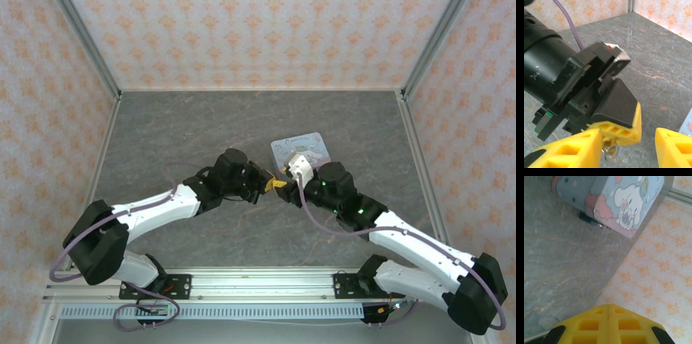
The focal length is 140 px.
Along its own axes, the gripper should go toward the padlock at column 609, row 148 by 19 mm to the left and 43 mm down.
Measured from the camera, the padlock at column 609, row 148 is 133 mm away.
